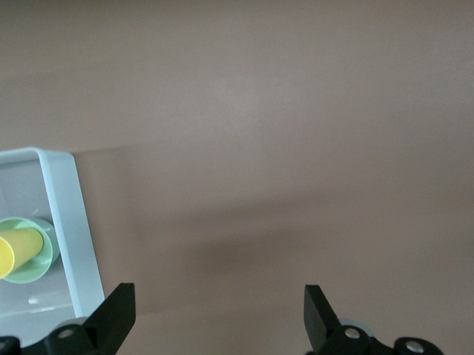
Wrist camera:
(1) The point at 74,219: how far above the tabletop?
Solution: 3.8 cm.
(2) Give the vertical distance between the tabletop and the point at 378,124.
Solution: 0.0 cm.
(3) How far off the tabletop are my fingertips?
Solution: 38.6 cm.
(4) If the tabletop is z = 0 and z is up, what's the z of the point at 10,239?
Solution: 9.4 cm.
